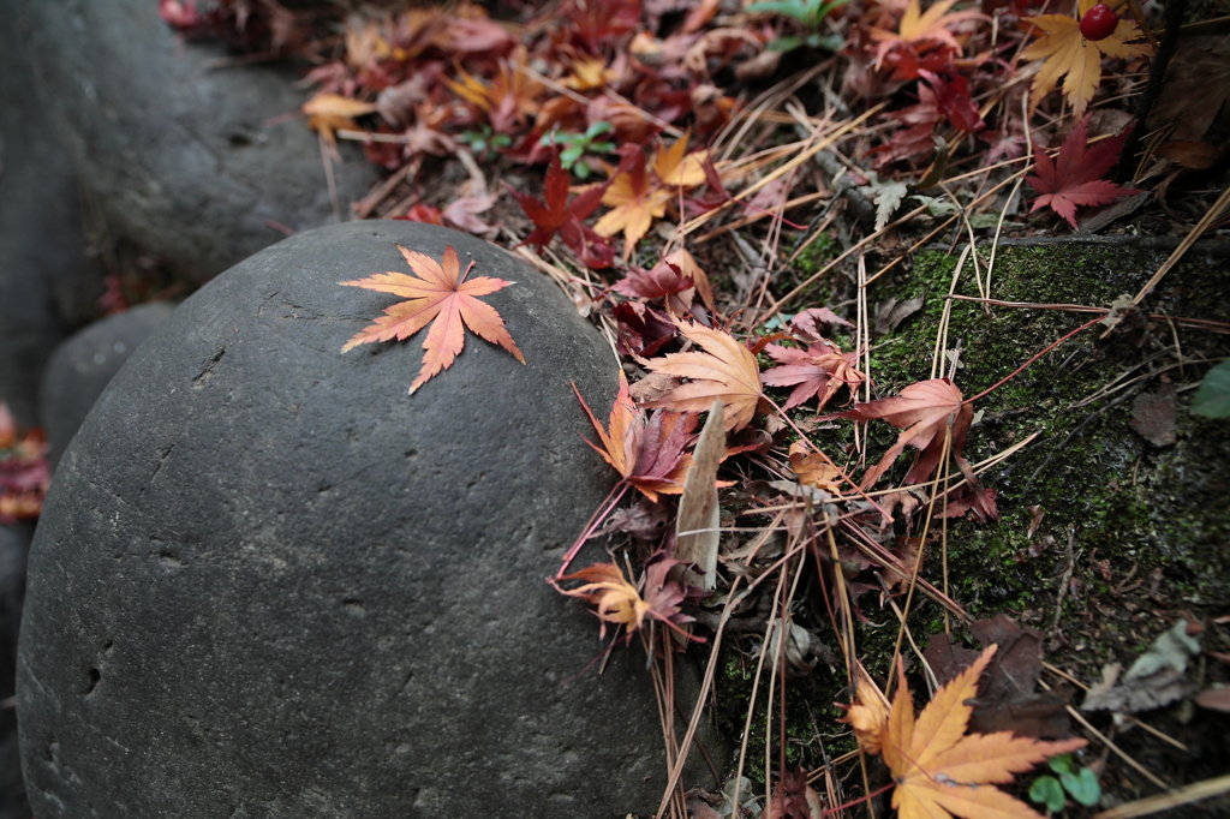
Prompt: The yellow maple leaf near (x=712, y=376) — depth (inches)?
Response: Its depth is about 10.7 in.

Prompt: The orange maple leaf on rock near (x=433, y=306) — depth (inches)?
Response: Its depth is about 10.9 in.

Prompt: The leaf stem near (x=1031, y=360) — depth (inches)?
Response: Its depth is about 10.5 in.

Prompt: The small green seedling near (x=579, y=148) — depth (inches)?
Response: Its depth is about 15.1 in.

Prompt: What's the minimum gripper opening that fits around the yellow maple leaf near (x=712, y=376) (inches)?
Response: Something like 1.6 in.

Prompt: Jaw opening for the orange maple leaf on rock near (x=433, y=306) (inches)?
Response: 2.3 in wide.

Prompt: I need the actual distance from the small green seedling near (x=579, y=148) to the yellow maple leaf near (x=712, y=376), not the on-screen one. Report lengths in inches.
Response: Around 6.6 in.

Prompt: How long is the leaf stem near (x=1031, y=360) in actual size (inches)?
Response: I'd guess 2.2 in.

